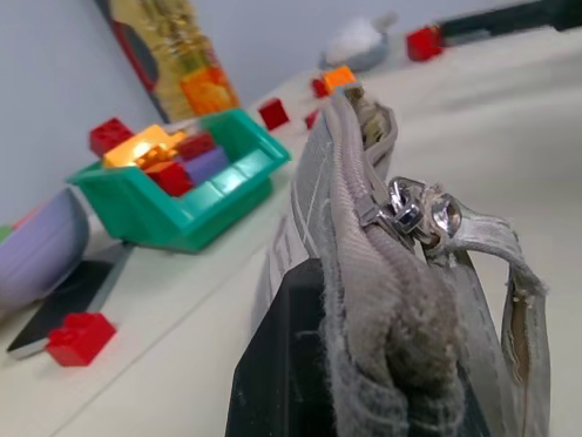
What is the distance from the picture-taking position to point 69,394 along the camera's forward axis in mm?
272

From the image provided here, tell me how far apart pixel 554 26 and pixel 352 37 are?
1.150ft

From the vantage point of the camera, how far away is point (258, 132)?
38.7 centimetres

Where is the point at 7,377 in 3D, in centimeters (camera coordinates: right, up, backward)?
(-20.4, -11.5, -32.4)

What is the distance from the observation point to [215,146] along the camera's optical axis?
40.7 cm

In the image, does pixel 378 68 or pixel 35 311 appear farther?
pixel 378 68

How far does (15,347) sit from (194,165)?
194 millimetres

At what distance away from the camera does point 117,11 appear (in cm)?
55.2

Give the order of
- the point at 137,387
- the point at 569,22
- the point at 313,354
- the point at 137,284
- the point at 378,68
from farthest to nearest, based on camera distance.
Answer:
the point at 378,68 → the point at 137,284 → the point at 569,22 → the point at 137,387 → the point at 313,354

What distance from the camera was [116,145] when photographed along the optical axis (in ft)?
1.361

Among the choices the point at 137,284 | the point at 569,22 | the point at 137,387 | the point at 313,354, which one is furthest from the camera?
the point at 137,284

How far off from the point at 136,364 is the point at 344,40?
1.683ft

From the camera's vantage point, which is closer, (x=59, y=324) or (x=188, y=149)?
(x=59, y=324)

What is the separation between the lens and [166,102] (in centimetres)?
58.9

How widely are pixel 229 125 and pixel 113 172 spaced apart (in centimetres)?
10.6

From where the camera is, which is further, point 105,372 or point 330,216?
point 105,372

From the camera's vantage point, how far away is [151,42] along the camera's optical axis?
55.8 cm

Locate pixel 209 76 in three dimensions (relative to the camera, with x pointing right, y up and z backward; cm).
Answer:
(-10.2, 17.5, -58.0)

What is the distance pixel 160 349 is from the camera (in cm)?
27.2

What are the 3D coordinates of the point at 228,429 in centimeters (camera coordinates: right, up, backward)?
(-0.9, -2.9, -6.1)

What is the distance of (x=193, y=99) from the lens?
1.891 feet

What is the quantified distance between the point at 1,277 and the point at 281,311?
0.362m

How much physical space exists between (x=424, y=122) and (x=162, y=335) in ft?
0.883
